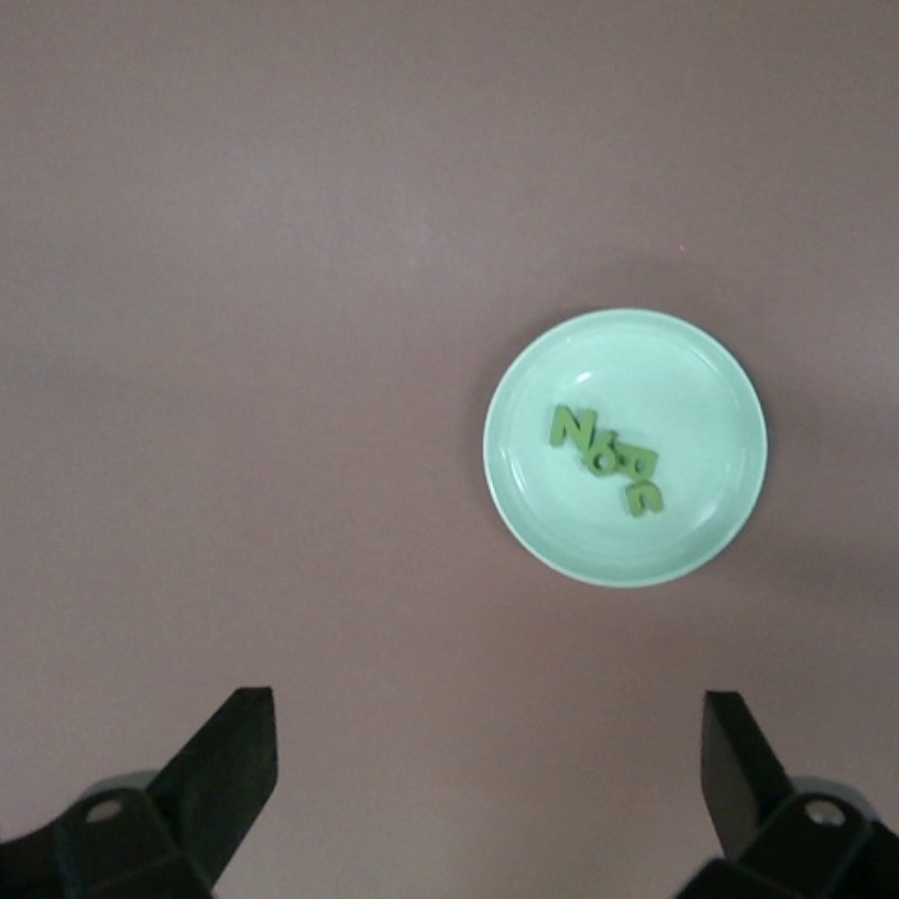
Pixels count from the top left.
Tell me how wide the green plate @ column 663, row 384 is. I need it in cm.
19.9
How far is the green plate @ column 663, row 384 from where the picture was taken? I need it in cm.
52.2
